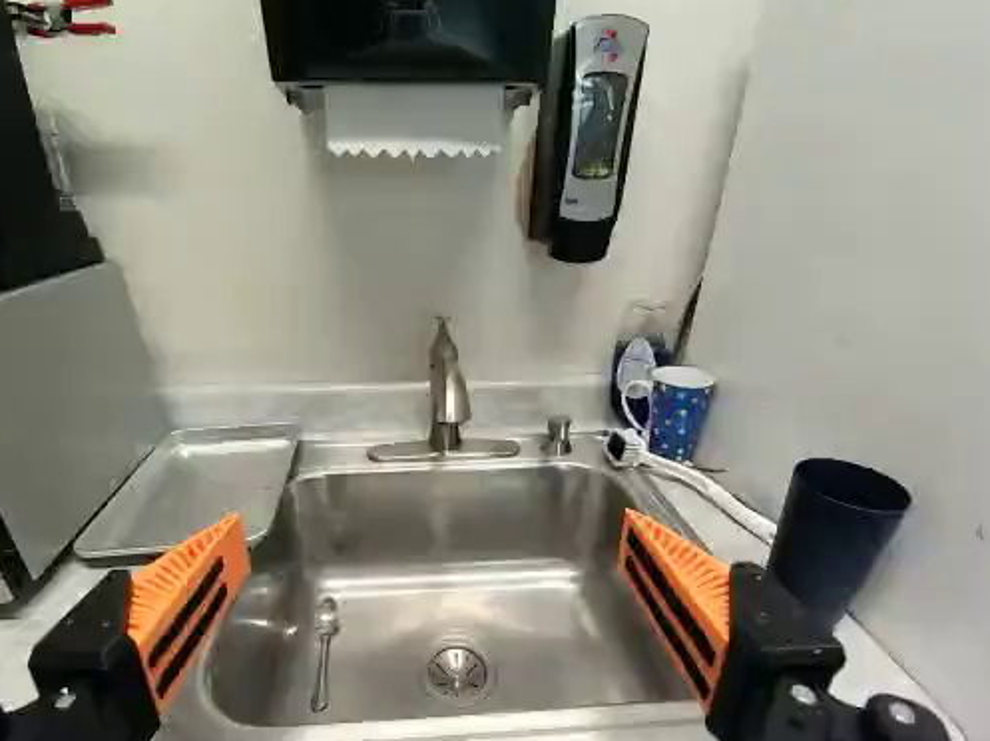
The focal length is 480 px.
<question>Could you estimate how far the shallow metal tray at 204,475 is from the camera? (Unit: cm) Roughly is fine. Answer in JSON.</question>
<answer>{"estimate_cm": 76}</answer>
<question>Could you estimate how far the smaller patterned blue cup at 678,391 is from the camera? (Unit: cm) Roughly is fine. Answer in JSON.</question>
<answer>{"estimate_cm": 72}</answer>
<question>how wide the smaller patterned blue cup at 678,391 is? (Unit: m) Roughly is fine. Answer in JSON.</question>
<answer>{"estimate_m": 0.13}</answer>
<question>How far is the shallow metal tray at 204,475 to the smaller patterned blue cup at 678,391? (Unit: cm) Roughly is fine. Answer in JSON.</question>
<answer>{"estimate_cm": 75}</answer>
